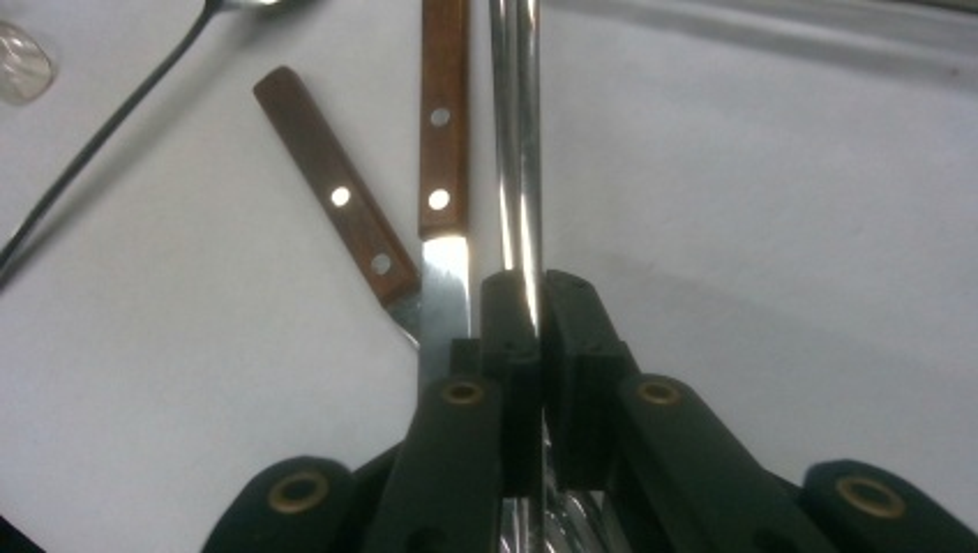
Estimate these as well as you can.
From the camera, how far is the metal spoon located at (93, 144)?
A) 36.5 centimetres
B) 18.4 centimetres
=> B)
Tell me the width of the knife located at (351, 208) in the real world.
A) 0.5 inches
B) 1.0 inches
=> A)
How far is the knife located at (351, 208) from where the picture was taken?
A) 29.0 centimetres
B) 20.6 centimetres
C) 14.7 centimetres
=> C)
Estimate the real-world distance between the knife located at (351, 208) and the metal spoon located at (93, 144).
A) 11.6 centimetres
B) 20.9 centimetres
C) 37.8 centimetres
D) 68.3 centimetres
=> A)
